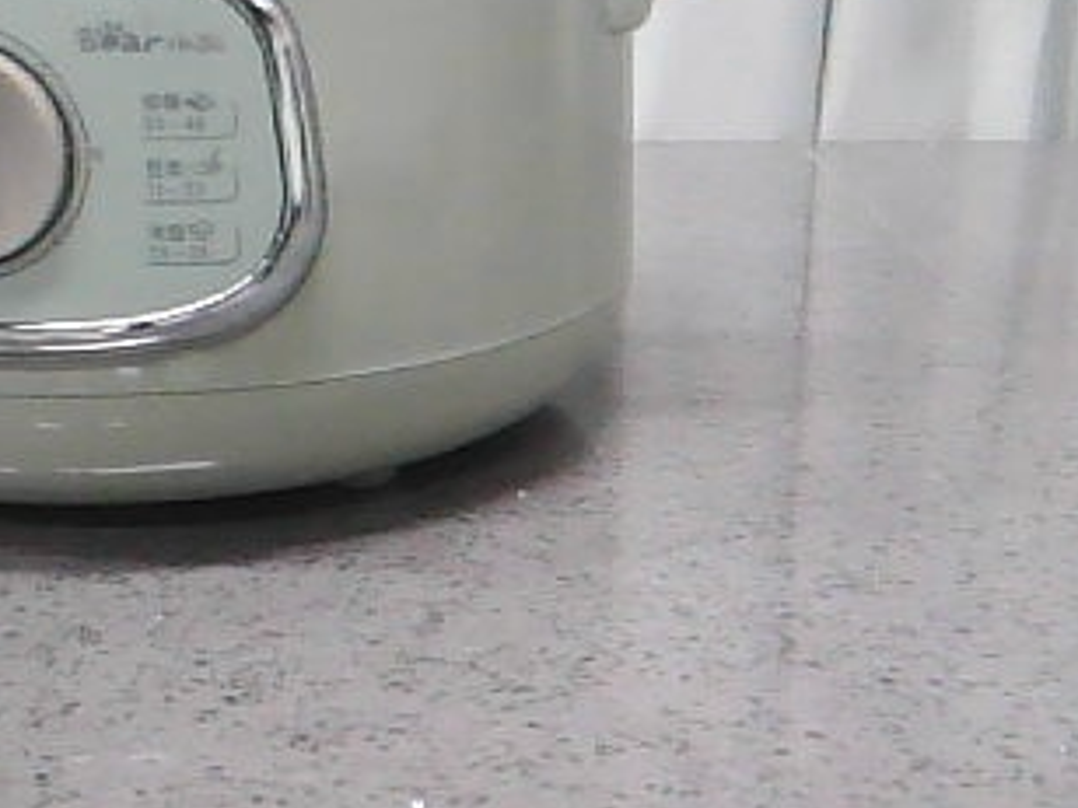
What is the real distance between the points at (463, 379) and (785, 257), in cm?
53.3
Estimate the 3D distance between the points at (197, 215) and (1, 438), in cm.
5.9
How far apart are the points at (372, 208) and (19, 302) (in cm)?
7.0
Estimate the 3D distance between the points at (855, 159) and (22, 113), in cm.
61.1
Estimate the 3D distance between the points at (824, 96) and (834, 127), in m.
0.016
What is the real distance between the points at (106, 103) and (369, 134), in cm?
5.1
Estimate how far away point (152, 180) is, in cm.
31.2
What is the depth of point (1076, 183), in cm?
85.6
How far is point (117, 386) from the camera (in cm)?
33.0
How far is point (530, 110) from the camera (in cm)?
35.6
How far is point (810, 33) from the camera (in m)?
0.816
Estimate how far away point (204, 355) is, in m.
0.332
